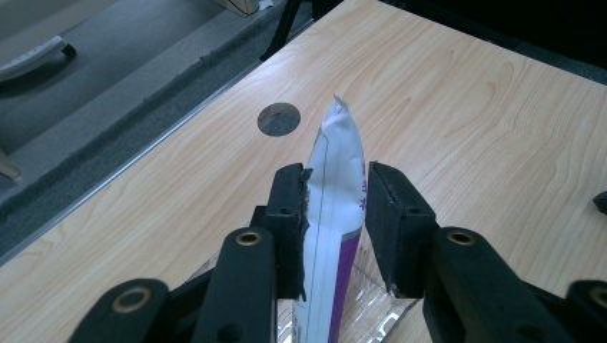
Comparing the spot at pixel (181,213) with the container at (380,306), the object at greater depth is the spot at pixel (181,213).
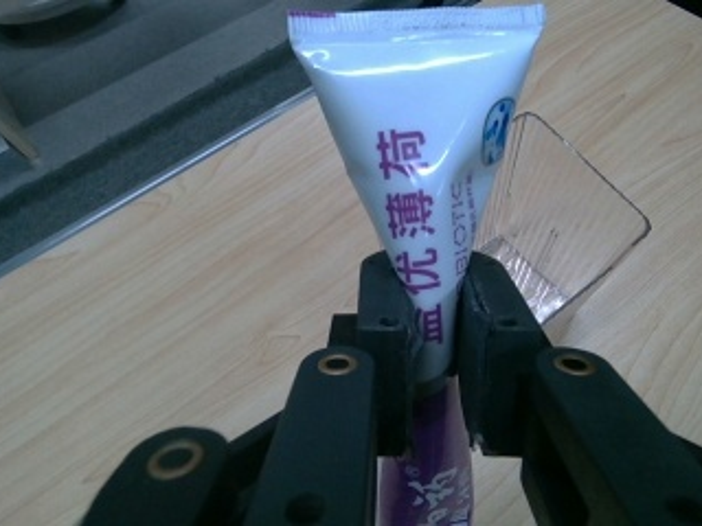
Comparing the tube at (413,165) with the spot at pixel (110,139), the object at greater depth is the spot at pixel (110,139).
